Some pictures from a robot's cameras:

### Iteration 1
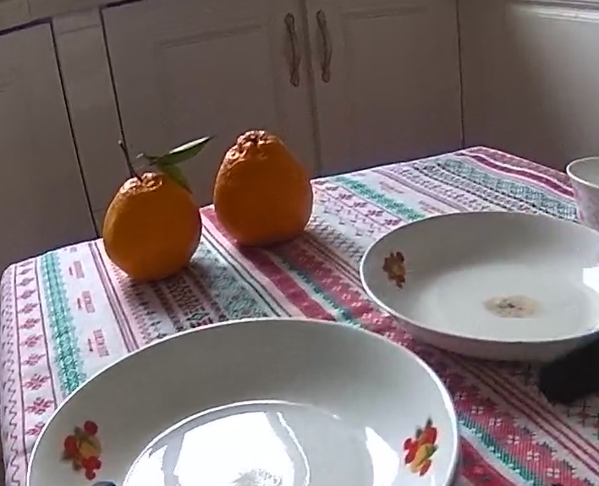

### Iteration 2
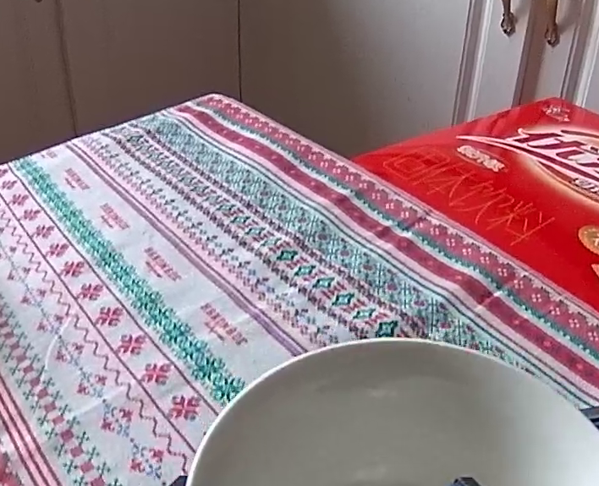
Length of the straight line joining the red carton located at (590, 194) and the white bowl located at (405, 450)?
Roughly 16.1 inches.
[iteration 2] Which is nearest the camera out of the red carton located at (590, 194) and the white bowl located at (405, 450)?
The white bowl.
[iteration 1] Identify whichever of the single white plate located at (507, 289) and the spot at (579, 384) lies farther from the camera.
The single white plate located at (507, 289).
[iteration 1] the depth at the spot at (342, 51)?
Roughly 48.6 inches.
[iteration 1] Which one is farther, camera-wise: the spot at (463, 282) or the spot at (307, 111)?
The spot at (307, 111).
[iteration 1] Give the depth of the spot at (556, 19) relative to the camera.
Roughly 42.4 inches.
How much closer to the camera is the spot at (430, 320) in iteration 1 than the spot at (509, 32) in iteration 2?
16.1 inches.
